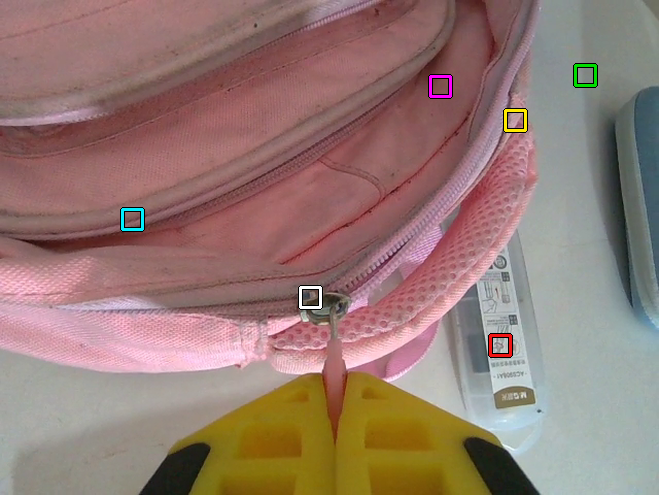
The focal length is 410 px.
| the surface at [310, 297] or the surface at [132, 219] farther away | The surface at [132, 219] |
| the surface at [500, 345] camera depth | 7.8 in |
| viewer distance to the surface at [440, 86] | 6.7 in |
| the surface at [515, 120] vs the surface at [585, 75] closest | The surface at [515, 120] |
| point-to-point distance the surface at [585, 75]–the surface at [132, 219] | 13.5 in |
